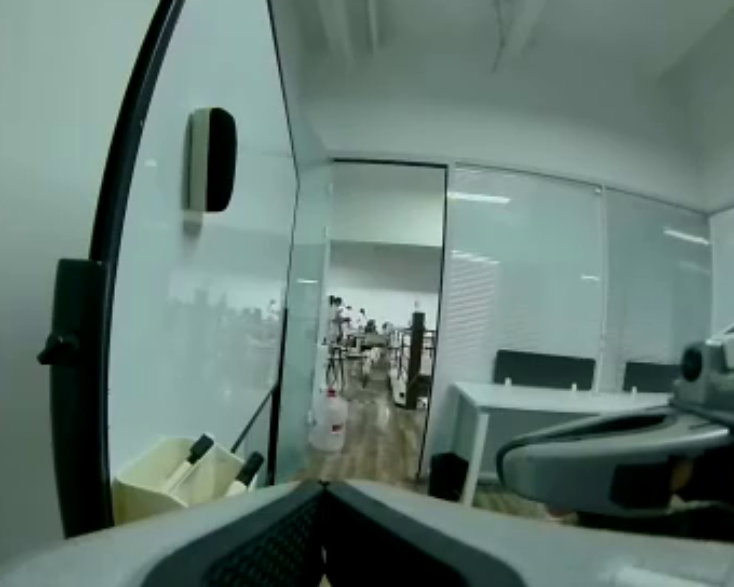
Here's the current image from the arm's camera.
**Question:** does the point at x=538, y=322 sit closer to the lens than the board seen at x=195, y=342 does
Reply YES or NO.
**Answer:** NO.

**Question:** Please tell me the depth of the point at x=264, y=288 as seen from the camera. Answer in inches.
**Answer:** The depth is 32.7 in.

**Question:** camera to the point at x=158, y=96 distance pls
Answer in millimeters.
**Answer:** I'd say 220 mm.

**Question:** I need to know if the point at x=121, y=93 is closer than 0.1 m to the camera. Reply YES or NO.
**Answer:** NO.

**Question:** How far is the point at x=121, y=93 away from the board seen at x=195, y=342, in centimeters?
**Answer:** Straight line: 28.2 cm.

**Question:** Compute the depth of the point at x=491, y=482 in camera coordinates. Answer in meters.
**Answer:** 2.048 m from the camera.

